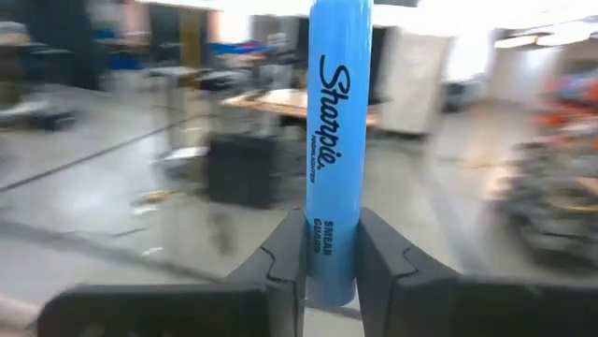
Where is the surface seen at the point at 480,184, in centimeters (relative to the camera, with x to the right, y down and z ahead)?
(237.8, 18.0, 387.5)

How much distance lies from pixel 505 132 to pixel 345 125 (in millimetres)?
5884

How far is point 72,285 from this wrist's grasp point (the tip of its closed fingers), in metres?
2.08

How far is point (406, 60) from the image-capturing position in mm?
3431

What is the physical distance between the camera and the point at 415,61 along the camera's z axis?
11.219 feet

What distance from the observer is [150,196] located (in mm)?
2646

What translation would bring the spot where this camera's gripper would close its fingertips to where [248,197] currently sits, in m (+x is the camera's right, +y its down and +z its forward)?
(-0.427, 0.214, 2.494)

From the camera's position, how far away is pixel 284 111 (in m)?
2.44

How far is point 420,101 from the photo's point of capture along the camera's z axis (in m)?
3.58

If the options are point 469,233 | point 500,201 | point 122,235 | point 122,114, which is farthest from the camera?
point 122,114

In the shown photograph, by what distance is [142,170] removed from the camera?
10.155ft

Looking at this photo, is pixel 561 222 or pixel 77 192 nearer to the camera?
pixel 561 222

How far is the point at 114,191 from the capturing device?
264.0 cm

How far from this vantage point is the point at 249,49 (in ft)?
10.69

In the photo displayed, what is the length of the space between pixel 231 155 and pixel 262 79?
102.3cm

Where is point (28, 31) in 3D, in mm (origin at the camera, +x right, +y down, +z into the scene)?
(-3270, -1701, 3661)

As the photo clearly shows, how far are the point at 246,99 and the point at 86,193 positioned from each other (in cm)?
158.7

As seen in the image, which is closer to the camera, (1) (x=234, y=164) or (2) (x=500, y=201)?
(1) (x=234, y=164)

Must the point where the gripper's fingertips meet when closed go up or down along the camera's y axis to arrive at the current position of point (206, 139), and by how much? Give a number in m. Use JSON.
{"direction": "up", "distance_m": 0.275}

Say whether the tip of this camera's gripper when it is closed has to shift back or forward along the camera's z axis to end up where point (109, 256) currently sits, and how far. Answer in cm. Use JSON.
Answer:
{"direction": "forward", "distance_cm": 179.4}

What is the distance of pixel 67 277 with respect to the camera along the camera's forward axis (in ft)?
5.59

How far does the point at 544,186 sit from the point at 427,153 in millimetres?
2569

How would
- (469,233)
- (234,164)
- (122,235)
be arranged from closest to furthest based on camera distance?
1. (122,235)
2. (234,164)
3. (469,233)

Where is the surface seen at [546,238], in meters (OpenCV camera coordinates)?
(1.886, 0.507, 2.259)

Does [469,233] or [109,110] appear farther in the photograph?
[109,110]

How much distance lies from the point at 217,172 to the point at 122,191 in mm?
895

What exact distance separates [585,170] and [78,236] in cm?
346.3
